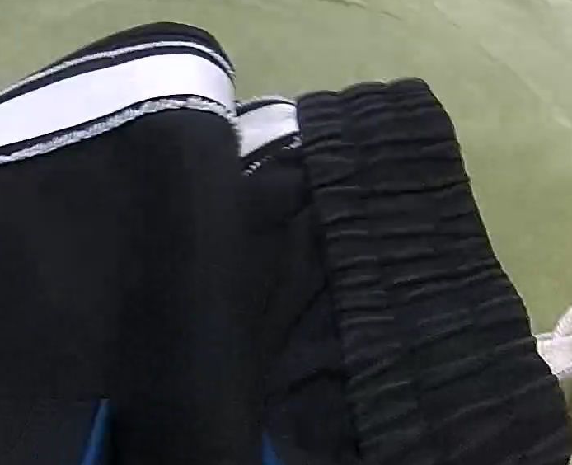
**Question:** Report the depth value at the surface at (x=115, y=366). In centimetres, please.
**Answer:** Approx. 12 centimetres.

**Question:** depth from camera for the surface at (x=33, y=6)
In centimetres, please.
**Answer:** Approx. 48 centimetres.

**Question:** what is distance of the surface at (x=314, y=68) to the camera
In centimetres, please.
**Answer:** Approx. 31 centimetres.

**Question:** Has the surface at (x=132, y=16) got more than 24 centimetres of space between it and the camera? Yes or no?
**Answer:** Yes.

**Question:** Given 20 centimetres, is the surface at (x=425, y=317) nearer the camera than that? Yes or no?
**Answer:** Yes.

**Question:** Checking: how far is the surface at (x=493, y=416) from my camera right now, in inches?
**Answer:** Approx. 4 inches.

